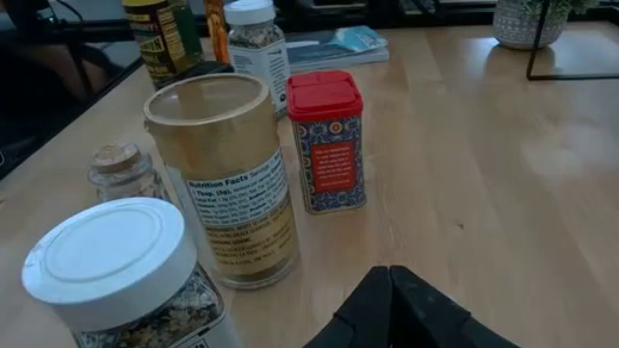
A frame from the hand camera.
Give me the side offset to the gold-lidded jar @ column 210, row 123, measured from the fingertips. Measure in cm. Left by 7.1 cm.
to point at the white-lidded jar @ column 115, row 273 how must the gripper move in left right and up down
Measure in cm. Left by 7.5 cm and up by 0.5 cm.
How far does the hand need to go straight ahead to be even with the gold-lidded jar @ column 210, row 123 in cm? About 7.1 cm.
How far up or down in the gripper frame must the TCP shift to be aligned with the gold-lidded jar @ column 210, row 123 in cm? Up by 3.5 cm.
